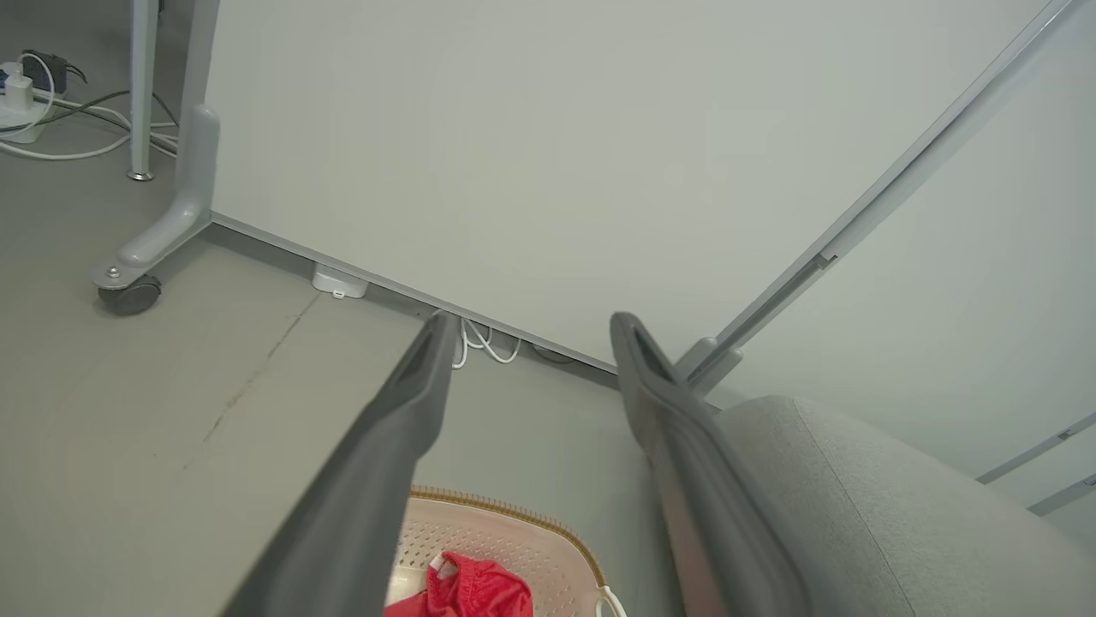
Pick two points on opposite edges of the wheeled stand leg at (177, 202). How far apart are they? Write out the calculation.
True size ~ 28.2 cm
Edge pixels: (112, 311), (219, 133)
Size in pixels = sqrt((219 - 112)**2 + (311 - 133)**2) = 208 px
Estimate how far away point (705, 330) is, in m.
0.862
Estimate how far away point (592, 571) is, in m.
0.453
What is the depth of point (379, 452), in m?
0.068
